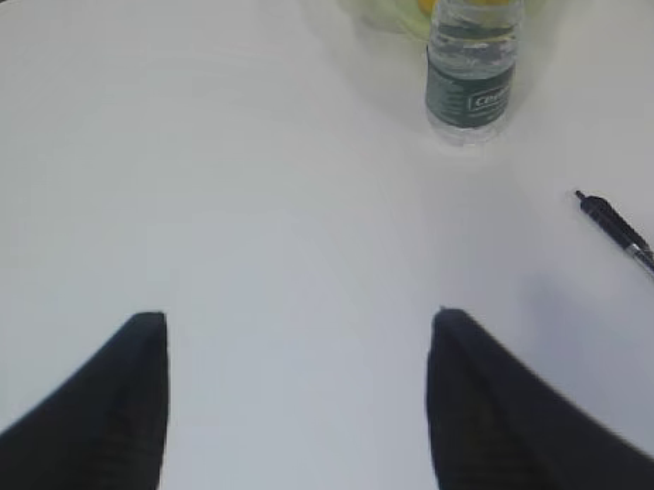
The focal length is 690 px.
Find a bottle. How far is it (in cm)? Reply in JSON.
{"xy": [478, 13], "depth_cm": 42.7}
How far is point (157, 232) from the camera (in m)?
0.532
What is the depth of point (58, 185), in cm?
57.2
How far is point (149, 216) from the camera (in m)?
0.541
